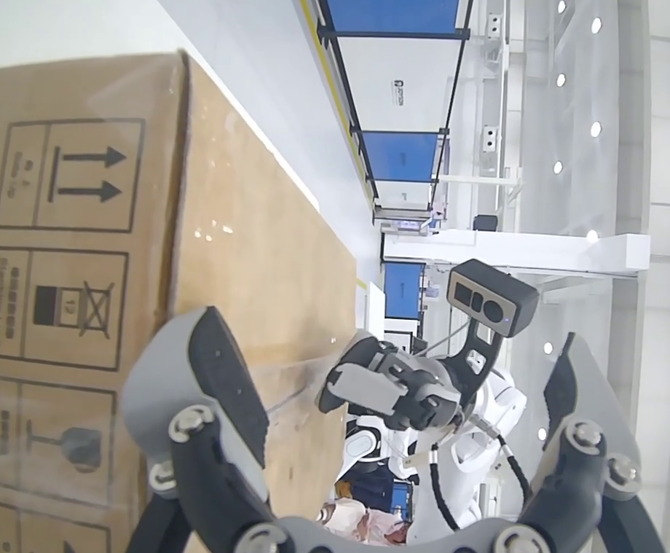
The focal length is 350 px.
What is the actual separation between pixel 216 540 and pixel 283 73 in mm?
2591

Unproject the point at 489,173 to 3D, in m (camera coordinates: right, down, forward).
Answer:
(2.836, -1.915, 6.292)

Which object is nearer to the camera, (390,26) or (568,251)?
(390,26)

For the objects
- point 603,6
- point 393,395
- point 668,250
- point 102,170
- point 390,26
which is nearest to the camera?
point 102,170

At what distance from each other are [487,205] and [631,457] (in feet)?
23.50

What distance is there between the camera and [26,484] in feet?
0.33

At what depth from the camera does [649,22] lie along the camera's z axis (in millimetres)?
3947

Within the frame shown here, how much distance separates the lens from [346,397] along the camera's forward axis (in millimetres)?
213

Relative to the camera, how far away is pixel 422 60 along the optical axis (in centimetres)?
299.1

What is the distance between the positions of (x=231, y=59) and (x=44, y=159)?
190.6 cm

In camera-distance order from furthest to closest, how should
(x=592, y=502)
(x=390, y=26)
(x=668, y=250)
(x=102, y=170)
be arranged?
(x=668, y=250) > (x=390, y=26) > (x=102, y=170) > (x=592, y=502)

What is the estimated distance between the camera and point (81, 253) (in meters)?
0.11

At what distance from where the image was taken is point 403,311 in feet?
22.98

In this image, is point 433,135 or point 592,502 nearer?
point 592,502

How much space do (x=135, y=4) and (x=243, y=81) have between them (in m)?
1.72

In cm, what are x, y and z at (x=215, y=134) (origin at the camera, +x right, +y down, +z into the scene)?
(-3.8, -4.5, 12.3)

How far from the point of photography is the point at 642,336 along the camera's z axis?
151.82 inches

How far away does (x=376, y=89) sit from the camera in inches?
136.49

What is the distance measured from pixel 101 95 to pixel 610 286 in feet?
20.65

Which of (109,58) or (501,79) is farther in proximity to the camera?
(501,79)

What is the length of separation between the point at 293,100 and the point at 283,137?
1.106ft

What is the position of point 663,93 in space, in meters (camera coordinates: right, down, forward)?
(4.214, -2.458, 3.967)

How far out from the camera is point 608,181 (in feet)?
15.21
